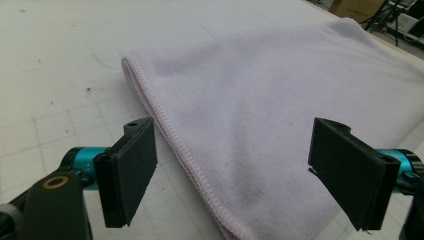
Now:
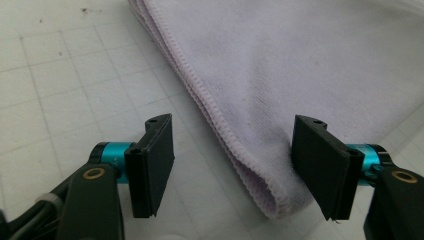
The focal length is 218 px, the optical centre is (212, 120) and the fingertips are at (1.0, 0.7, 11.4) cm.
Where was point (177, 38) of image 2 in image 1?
[168, 112]
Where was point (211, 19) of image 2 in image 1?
[196, 92]
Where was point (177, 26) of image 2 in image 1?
[168, 102]
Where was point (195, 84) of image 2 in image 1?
[184, 154]
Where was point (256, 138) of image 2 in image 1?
[238, 201]
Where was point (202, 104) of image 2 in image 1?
[190, 172]
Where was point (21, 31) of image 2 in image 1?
[34, 114]
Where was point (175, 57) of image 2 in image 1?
[166, 130]
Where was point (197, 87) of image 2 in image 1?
[185, 157]
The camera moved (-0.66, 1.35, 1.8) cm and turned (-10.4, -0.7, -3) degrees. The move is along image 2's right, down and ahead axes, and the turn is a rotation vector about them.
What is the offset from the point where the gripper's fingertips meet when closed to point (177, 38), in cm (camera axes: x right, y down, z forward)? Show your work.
Match in image 1: (168, 112)
Lens distortion: small
With the camera's turn undone = (168, 112) rotated by (10.4, 0.7, 3) degrees = (171, 69)
Disparity in y = 69 - 38 = 31 px
Pixels from centre = 69 - 120 = -51 px
Depth = (focal length * move down - pixels from centre * move ahead) / disparity = (218 * 1.35 - (-51) * 1.8) / 31 = (294.3 - (-91.8)) / 31 = 386.1 / 31 = 12.5 cm
Right of the camera = (x - centre x) * depth / focal length = (177 - 212) * 12.5 / 218 = -2.0 cm
Down from the camera = (y - centre y) * depth / focal length = (38 - 120) * 12.5 / 218 = -4.7 cm
Offset = (right, down, depth) - fingertips = (-2.0, -4.7, 12.5) - (1.0, 0.7, 11.4) = (-3.0, -5.4, 1.1) cm
Between the fingers? no
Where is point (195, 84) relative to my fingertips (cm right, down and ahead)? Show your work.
Match in image 1: (184, 154)
Lens distortion: small
With the camera's turn undone = (184, 154) rotated by (10.4, 0.7, 3) degrees = (186, 113)
Disparity in y = 113 - 84 = 29 px
Pixels from centre = 113 - 120 = -7 px
Depth = (focal length * move down - pixels from centre * move ahead) / disparity = (218 * 1.35 - (-7) * 1.8) / 29 = (294.3 - (-12.6)) / 29 = 306.9 / 29 = 10.6 cm
Right of the camera = (x - centre x) * depth / focal length = (195 - 212) * 10.6 / 218 = -0.8 cm
Down from the camera = (y - centre y) * depth / focal length = (84 - 120) * 10.6 / 218 = -1.8 cm
Offset = (right, down, depth) - fingertips = (-0.8, -1.8, 10.6) - (1.0, 0.7, 11.4) = (-1.8, -2.5, -0.8) cm
Between the fingers? no
